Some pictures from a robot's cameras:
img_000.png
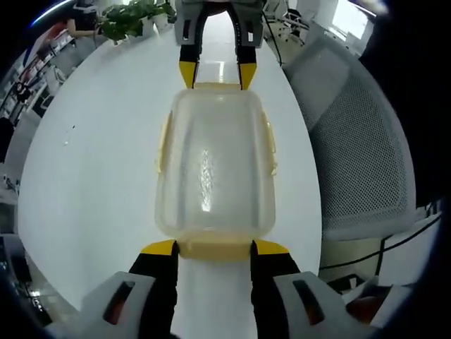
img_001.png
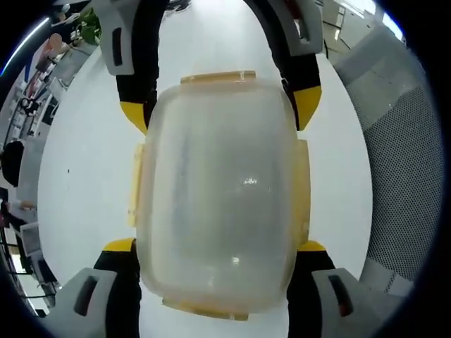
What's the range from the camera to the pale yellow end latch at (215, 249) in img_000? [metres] approximately 0.109m
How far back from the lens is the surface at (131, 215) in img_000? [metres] approximately 0.193m
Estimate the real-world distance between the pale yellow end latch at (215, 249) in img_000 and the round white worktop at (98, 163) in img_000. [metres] approximately 0.272m
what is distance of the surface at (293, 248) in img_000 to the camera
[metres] approximately 0.181m
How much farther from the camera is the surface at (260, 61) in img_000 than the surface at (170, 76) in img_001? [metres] 0.126m
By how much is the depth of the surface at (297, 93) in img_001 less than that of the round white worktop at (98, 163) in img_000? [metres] 0.137m
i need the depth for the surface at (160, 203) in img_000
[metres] approximately 0.187m
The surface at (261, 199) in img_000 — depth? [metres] approximately 0.188m
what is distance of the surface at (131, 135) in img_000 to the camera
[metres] approximately 0.238m
